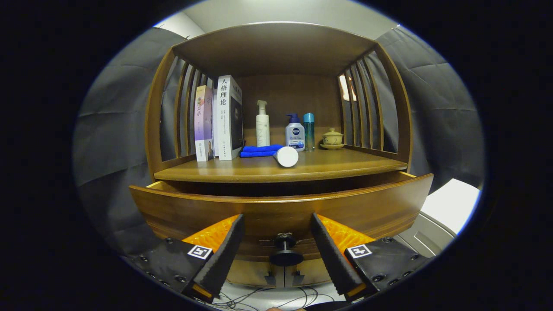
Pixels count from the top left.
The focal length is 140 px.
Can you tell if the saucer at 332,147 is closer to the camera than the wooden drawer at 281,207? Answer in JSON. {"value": false}
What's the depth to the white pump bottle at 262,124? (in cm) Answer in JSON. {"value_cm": 42.2}
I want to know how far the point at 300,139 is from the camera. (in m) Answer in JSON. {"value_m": 0.434}
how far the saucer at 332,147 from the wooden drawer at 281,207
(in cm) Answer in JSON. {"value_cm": 37.9}
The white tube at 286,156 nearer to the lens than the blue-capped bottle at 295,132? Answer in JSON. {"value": true}
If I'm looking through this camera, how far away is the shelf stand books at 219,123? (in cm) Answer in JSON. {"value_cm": 32.1}
